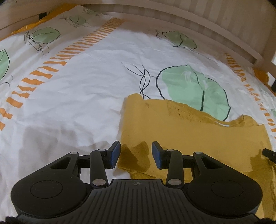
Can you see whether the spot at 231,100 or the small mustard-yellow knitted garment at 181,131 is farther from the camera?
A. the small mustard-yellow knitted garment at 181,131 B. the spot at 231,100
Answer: B. the spot at 231,100
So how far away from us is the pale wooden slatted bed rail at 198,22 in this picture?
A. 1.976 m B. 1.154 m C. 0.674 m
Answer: C. 0.674 m
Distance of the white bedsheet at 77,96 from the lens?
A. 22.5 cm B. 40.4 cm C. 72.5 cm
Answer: A. 22.5 cm
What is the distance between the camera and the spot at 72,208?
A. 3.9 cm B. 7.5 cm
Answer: A. 3.9 cm
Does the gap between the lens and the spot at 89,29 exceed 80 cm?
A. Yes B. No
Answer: B. No
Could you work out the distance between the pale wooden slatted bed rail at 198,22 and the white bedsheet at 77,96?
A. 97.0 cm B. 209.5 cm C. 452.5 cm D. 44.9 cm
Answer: A. 97.0 cm
